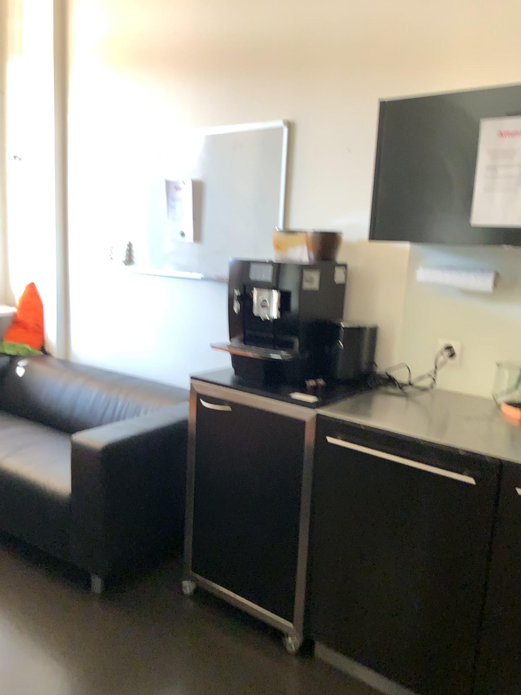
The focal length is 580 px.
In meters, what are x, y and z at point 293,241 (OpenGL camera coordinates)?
(0.13, 0.45, -2.48)

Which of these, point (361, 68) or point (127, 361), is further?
point (127, 361)

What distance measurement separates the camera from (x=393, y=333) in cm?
230

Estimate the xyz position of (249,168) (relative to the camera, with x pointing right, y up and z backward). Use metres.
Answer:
(-0.05, 0.80, -2.62)

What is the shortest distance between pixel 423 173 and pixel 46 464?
73.8 inches

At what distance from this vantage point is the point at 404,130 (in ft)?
5.97

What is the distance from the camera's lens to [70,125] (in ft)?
11.2

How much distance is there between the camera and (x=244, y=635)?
2100 millimetres

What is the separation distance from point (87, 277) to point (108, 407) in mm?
932

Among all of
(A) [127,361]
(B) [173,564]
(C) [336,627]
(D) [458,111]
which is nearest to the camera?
(D) [458,111]

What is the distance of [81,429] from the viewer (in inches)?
121

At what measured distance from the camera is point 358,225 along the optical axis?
7.64ft

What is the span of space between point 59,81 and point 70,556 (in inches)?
105

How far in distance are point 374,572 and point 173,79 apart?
7.95 ft

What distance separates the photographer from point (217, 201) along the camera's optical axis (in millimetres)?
2760

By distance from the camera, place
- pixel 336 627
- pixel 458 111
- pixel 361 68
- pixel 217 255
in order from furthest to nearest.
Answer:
pixel 217 255
pixel 361 68
pixel 336 627
pixel 458 111

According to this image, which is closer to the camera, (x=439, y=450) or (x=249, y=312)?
(x=439, y=450)

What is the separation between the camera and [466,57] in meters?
2.01

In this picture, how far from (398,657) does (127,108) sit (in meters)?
2.83

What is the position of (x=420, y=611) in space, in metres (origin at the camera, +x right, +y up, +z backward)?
(0.46, -0.77, -1.68)

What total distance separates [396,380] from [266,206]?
0.96 metres

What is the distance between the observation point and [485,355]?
2084 millimetres

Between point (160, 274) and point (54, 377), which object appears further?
point (54, 377)
